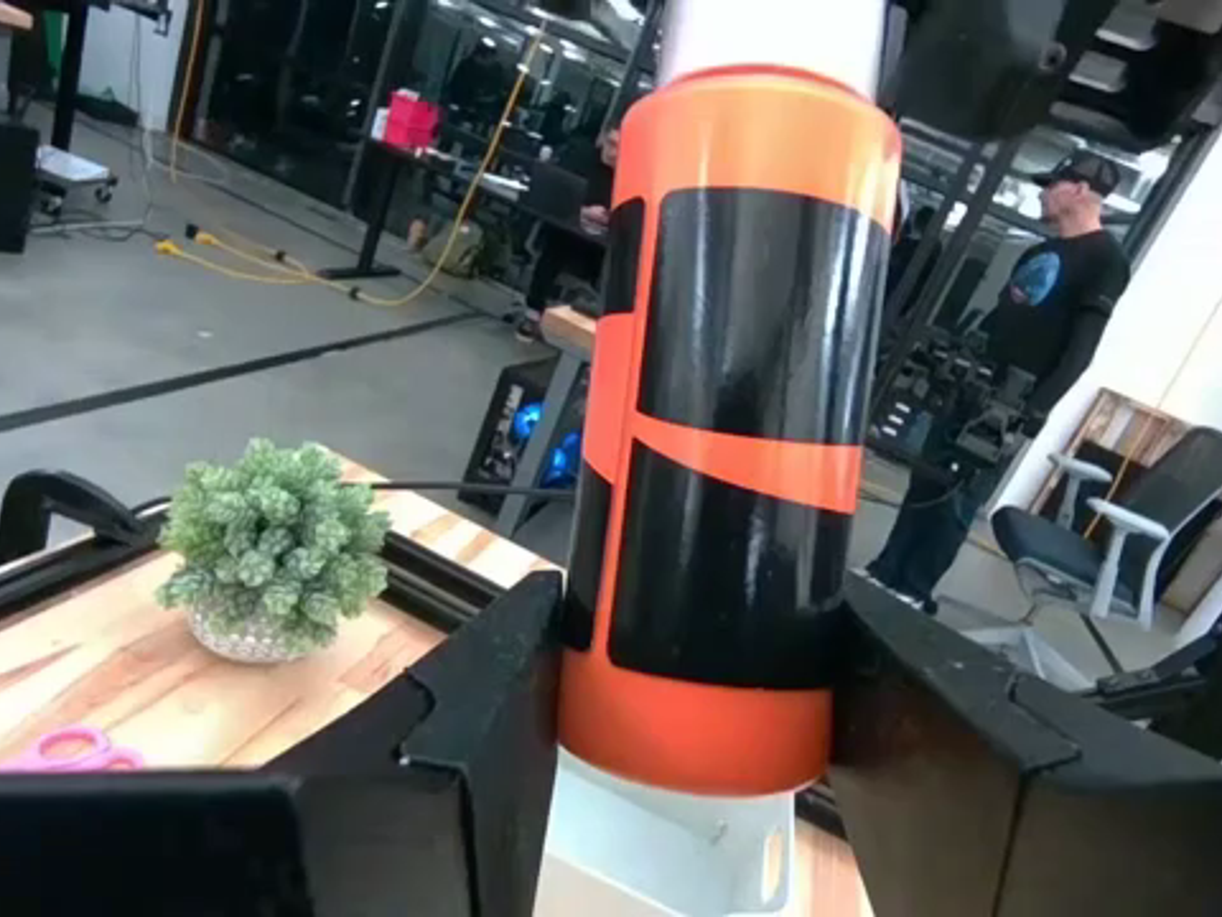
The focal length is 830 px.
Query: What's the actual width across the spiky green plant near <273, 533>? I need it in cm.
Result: 13.4 centimetres or so.
